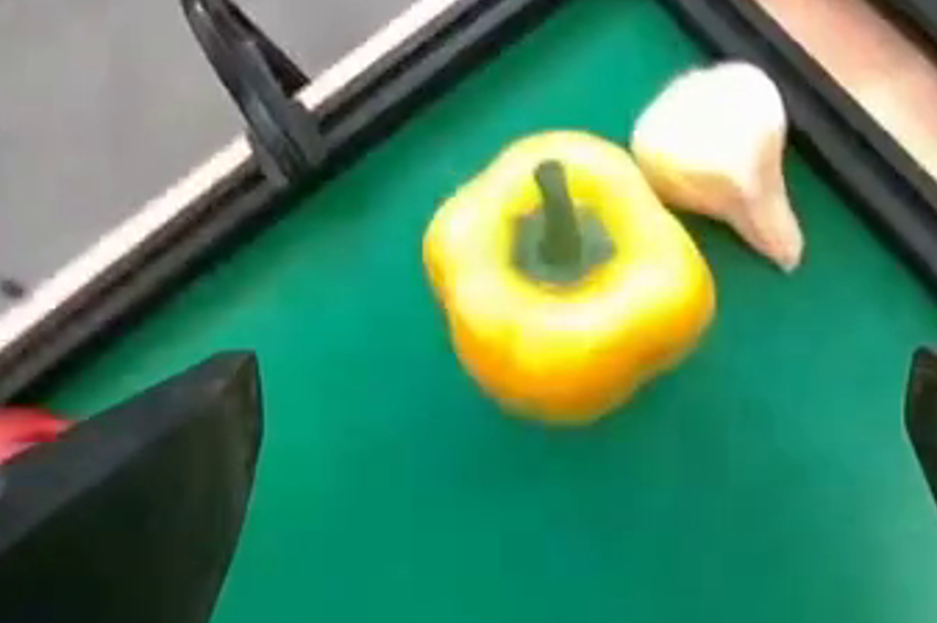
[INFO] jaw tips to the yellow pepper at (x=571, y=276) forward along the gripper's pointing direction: 12cm
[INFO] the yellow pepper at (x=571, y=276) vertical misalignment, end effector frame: 4cm down
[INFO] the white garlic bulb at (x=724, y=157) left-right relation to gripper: Right
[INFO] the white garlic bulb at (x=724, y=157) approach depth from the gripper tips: 17cm
